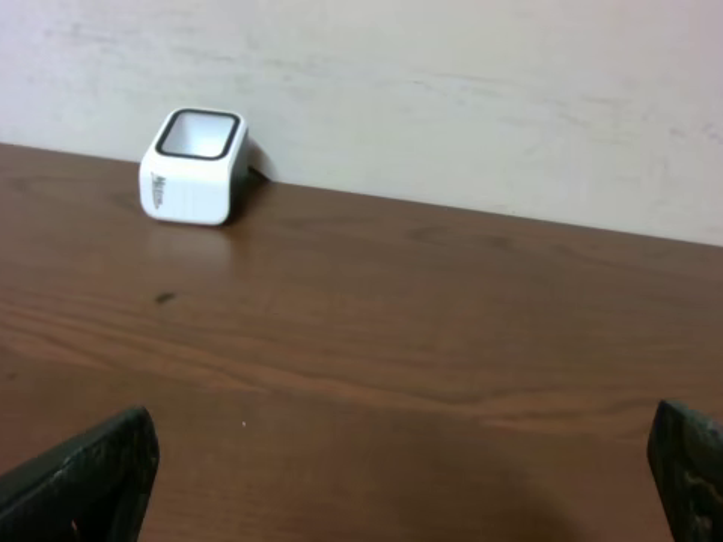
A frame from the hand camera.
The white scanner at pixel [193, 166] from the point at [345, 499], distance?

My estimate is 13.7 inches.

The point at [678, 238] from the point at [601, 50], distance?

My estimate is 10.1 inches.

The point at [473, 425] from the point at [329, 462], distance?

My estimate is 3.8 inches.

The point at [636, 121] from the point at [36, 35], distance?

My estimate is 26.9 inches.

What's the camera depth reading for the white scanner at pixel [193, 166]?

About 18.9 inches from the camera.

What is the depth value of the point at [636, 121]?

20.5 inches.

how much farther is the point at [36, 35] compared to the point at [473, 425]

Estimated 10.5 inches.

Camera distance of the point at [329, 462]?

I'd say 11.0 inches.

